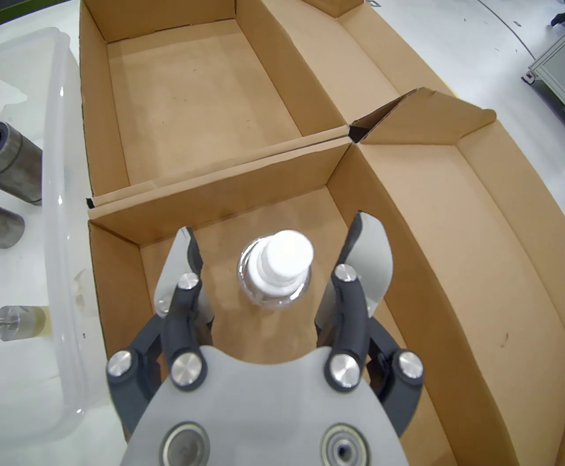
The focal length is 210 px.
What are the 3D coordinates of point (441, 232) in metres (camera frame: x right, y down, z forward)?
(0.135, 0.007, 0.168)

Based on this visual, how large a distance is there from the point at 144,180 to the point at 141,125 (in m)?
0.075

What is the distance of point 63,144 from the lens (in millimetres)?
125

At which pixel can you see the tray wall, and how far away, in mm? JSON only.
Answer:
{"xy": [57, 176], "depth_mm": 117}

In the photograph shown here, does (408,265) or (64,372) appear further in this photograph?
(408,265)

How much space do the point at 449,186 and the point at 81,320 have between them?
31.0 centimetres

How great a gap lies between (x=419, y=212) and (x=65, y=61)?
30.7 cm

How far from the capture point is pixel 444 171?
0.218 metres

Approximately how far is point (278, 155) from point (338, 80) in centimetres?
12.7

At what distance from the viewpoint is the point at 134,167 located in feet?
0.731

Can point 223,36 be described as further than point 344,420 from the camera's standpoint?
Yes

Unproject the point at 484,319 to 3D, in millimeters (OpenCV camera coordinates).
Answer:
(156, 72, 147)

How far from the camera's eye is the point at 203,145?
238 millimetres

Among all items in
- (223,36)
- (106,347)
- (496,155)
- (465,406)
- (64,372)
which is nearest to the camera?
(64,372)

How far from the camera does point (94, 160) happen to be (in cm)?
16.1

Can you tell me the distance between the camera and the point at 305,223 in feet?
0.720

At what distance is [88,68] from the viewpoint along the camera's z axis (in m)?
0.197

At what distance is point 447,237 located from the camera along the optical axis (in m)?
0.169
